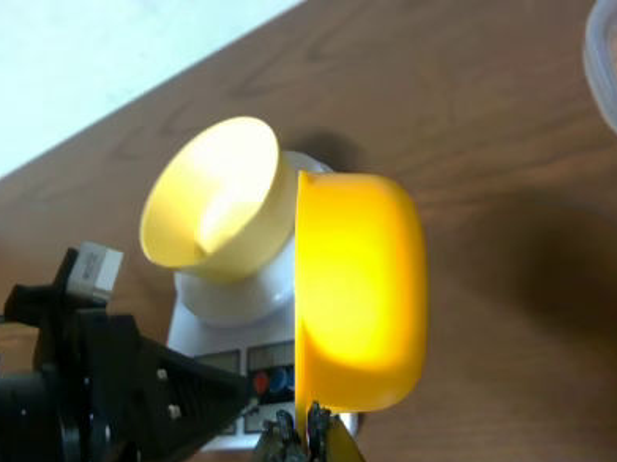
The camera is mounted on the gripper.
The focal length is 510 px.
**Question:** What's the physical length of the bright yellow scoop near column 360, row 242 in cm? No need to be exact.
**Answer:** 6 cm

